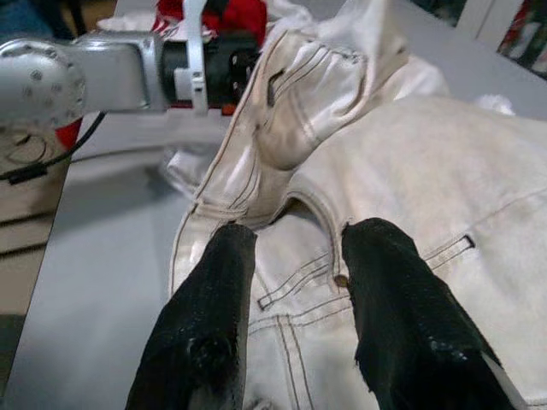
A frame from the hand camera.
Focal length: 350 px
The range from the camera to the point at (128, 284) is 248mm.
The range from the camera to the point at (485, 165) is 204mm.
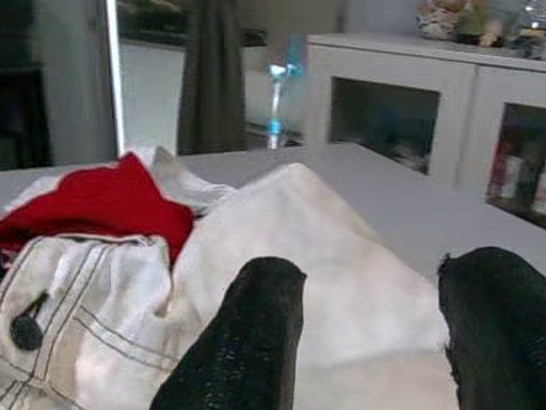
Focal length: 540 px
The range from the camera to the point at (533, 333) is 67mm.
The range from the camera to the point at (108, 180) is 458mm.
